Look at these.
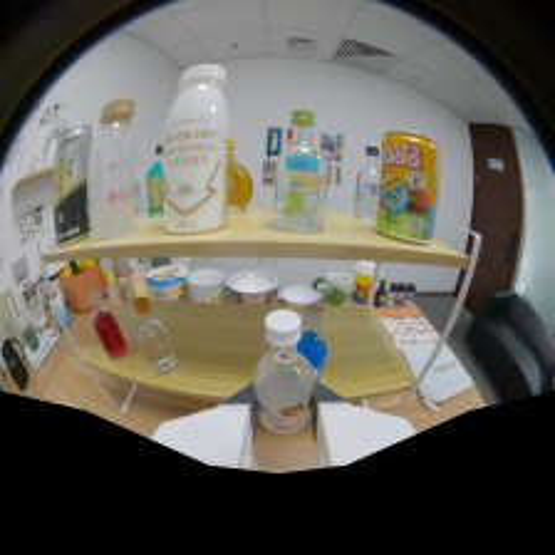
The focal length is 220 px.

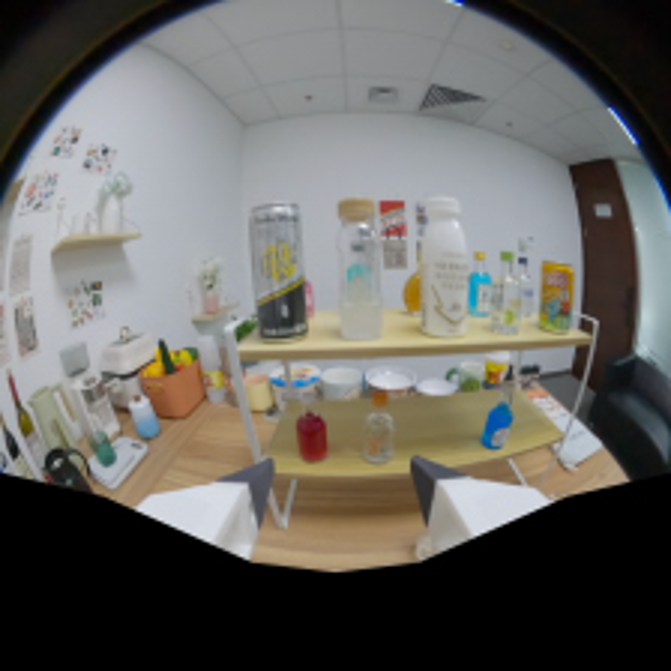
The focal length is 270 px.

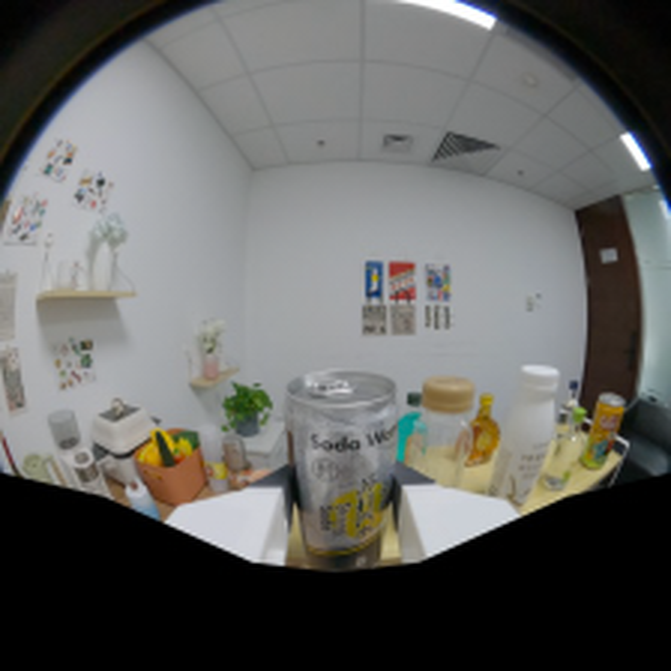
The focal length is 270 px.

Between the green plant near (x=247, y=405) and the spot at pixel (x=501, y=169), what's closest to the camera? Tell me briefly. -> That's the green plant near (x=247, y=405).
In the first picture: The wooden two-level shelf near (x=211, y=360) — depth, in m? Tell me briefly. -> 0.254 m, roughly.
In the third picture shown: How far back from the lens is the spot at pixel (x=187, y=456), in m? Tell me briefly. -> I'd estimate 0.567 m.
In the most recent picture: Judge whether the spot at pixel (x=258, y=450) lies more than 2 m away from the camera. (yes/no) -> No.
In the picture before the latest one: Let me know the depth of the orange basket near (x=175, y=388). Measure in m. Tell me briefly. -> The camera is 0.634 m from the orange basket near (x=175, y=388).
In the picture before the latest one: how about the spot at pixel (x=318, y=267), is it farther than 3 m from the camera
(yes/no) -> No.
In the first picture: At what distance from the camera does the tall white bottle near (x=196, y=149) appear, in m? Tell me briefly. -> That's 0.122 m.
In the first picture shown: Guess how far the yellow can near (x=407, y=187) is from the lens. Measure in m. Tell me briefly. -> That's 0.132 m.
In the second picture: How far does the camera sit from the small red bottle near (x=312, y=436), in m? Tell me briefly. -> Maybe 0.307 m.
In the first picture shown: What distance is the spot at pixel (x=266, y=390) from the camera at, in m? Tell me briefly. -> 0.103 m.
